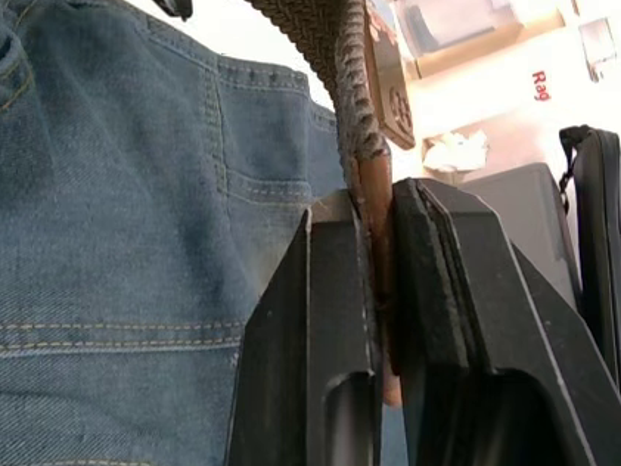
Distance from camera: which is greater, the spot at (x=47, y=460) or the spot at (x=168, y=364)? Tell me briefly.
I think the spot at (x=168, y=364).

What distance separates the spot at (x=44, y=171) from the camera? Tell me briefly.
I'd say 8.1 in.

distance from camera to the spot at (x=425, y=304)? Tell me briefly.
The depth is 2.5 in.

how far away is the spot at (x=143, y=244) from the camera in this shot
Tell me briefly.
9.6 in or so.

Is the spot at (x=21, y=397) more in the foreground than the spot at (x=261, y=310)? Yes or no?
No.

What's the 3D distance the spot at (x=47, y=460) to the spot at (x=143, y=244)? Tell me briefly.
Roughly 3.6 in in a straight line.

